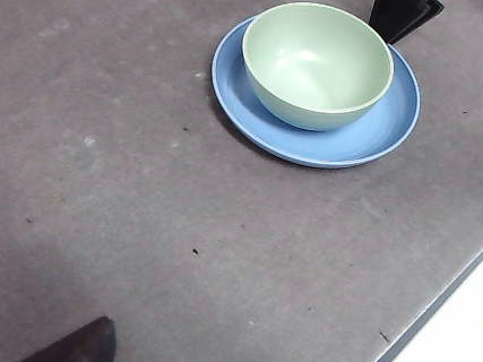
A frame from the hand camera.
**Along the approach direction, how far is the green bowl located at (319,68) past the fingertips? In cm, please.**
43.1cm.

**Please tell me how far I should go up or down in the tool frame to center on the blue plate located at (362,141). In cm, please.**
4.2cm down.

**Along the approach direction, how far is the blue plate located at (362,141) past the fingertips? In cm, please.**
36.6cm.

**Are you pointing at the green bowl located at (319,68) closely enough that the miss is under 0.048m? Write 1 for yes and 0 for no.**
1

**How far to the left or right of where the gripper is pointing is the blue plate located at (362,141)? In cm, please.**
5.1cm right.

